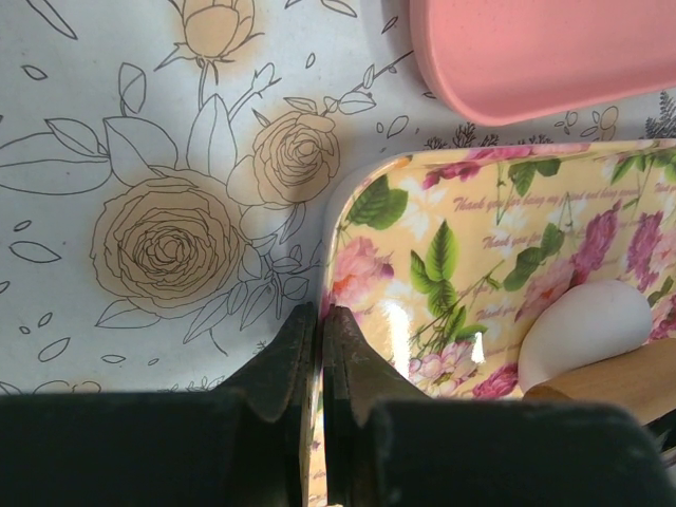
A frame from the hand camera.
Which horizontal direction in the frame leads the floral tray @ (470, 229) to the wooden handle @ (651, 379)?
Right.

Considering only the image's vertical axis, to reach the wooden handle @ (651, 379), which way does the floral tray @ (470, 229) need to move?
Down.

